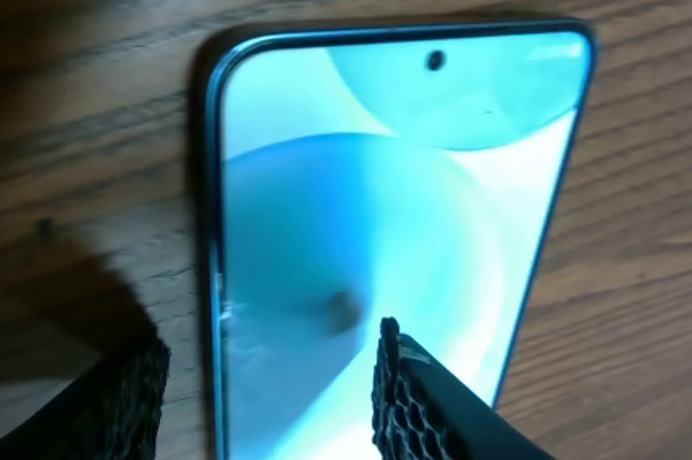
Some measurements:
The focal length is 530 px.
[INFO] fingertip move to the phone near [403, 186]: 2.4 cm to the right; 2.7 cm up; 1.4 cm forward.
